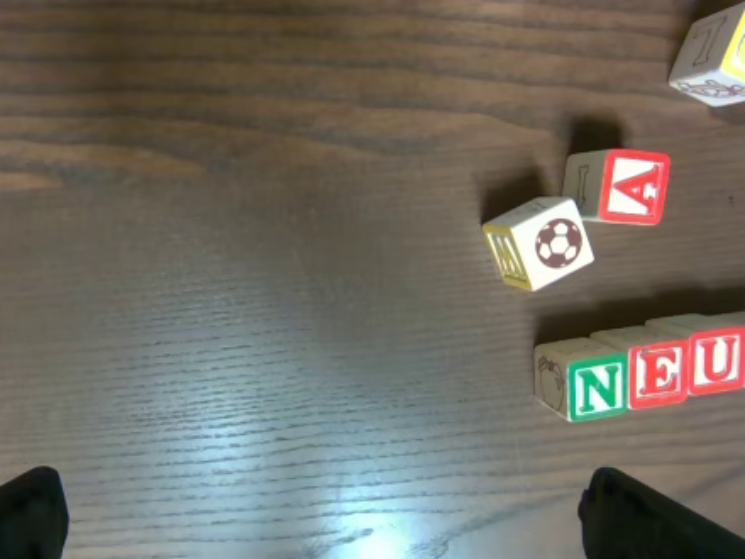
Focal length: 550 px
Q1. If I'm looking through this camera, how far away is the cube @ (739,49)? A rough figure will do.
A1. 227 millimeters

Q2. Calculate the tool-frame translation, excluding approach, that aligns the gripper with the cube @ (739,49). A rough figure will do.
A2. right: 176 millimeters and up: 68 millimeters

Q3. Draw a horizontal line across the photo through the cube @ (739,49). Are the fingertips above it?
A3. no

